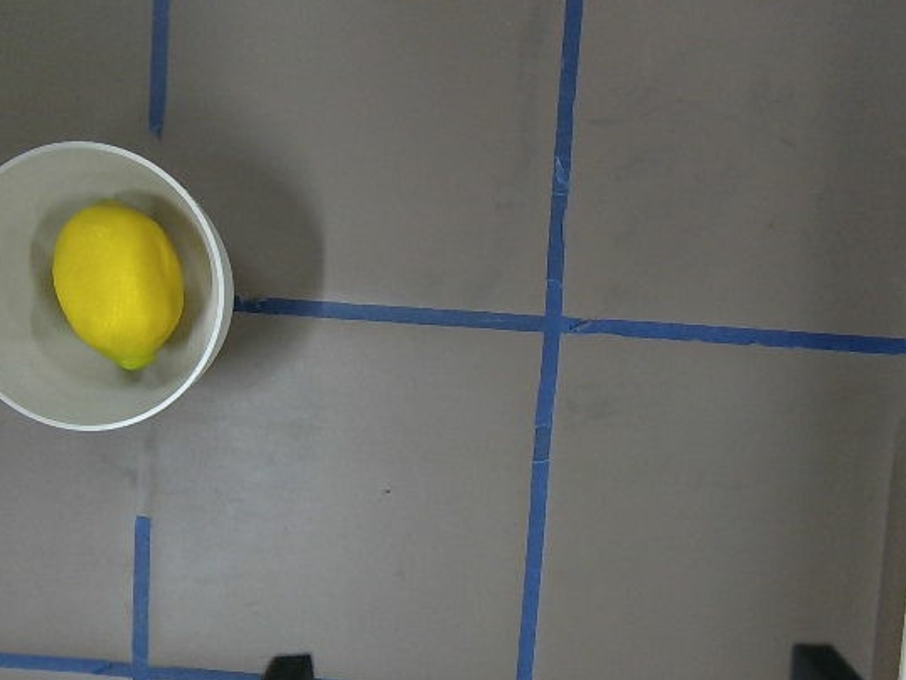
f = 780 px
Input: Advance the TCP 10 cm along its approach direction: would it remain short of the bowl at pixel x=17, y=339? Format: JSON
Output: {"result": true}
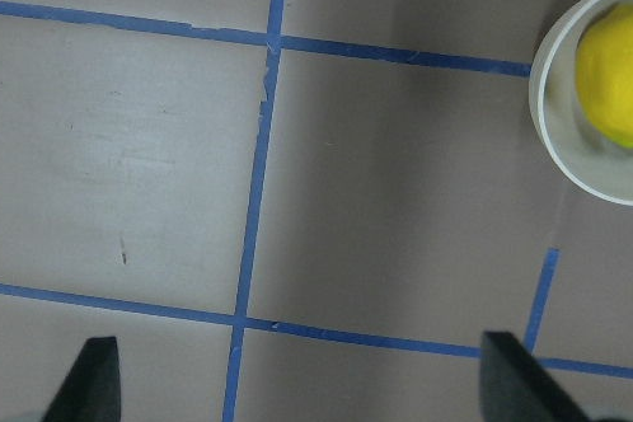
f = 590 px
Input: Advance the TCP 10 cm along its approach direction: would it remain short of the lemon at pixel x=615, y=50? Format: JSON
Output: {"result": true}
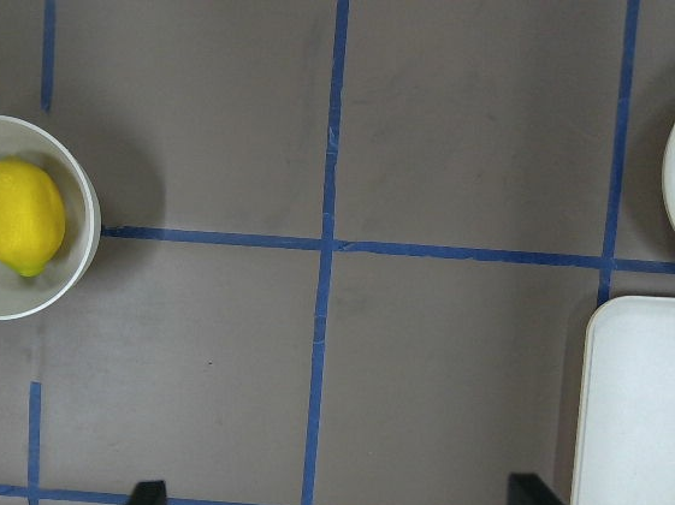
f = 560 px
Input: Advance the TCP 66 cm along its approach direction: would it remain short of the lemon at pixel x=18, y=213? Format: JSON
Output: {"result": false}
